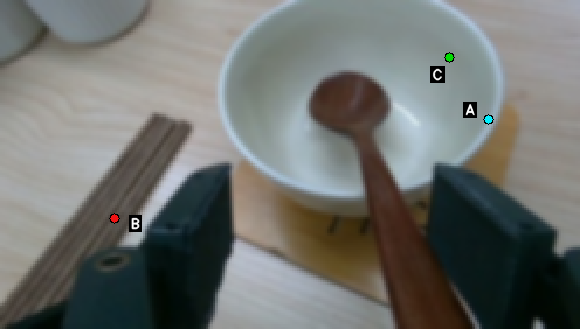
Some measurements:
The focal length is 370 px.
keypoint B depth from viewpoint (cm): 22
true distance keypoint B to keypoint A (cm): 20
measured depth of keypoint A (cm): 14
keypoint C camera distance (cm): 18
